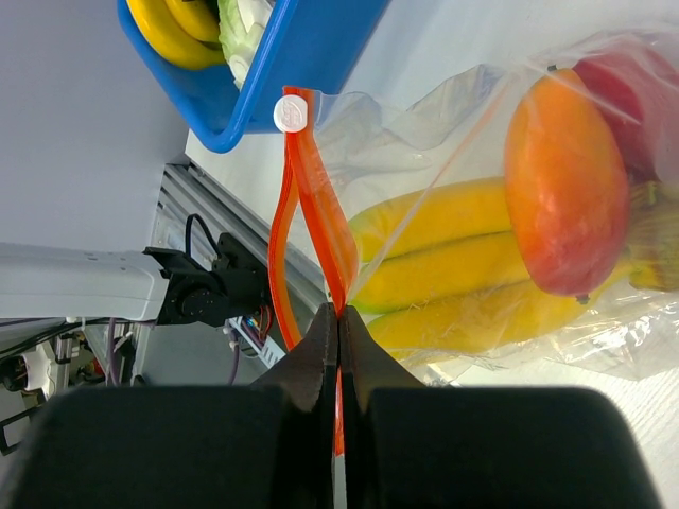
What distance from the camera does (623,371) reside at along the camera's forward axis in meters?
0.283

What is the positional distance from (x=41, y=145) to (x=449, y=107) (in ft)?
1.810

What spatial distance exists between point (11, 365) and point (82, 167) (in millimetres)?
723

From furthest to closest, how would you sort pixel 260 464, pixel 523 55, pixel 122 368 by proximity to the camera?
1. pixel 122 368
2. pixel 523 55
3. pixel 260 464

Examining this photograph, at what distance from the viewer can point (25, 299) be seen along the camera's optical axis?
1.109ft

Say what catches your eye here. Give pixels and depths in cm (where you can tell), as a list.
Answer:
- white slider (289, 112)
- orange-red fruit (562, 203): 21.2 cm
- yellow toy bananas (446, 266): 25.1 cm

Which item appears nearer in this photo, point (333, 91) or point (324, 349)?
point (324, 349)

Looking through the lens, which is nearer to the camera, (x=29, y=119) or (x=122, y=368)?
(x=29, y=119)

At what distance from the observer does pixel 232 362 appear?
1.984ft

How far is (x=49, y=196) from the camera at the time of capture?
0.609 metres

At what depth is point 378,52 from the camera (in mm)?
401

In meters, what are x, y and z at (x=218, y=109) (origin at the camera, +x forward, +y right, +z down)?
(0.415, -0.126, -0.150)

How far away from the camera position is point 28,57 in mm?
509

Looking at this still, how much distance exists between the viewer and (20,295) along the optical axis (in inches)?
13.16

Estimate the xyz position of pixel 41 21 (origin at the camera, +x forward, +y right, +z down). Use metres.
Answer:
(0.500, -0.367, -0.289)

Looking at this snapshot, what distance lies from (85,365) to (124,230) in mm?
643

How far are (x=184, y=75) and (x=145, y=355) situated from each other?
1.914ft

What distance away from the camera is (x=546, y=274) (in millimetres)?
224
